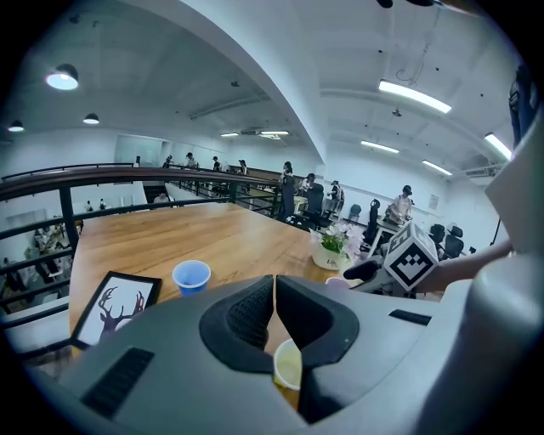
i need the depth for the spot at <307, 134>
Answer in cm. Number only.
255.9
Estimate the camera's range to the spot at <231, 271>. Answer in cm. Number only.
34.9
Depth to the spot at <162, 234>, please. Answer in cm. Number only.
41.4
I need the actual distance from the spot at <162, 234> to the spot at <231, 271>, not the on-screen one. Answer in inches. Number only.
13.0
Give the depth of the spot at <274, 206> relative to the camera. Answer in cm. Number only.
264.9
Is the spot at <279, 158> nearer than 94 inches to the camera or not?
no
